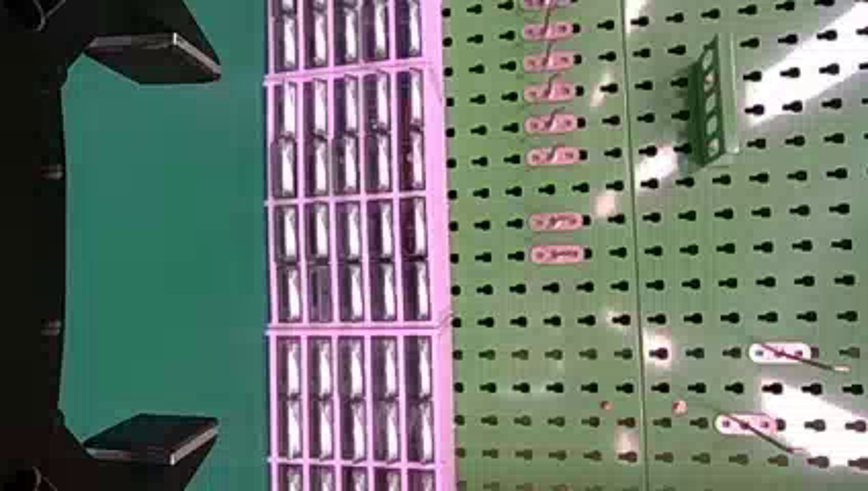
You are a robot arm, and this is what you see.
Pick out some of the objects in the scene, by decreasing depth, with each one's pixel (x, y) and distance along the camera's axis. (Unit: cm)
green pegboard: [666, 293], 63.6 cm
pink storage rack: [361, 346], 54.0 cm

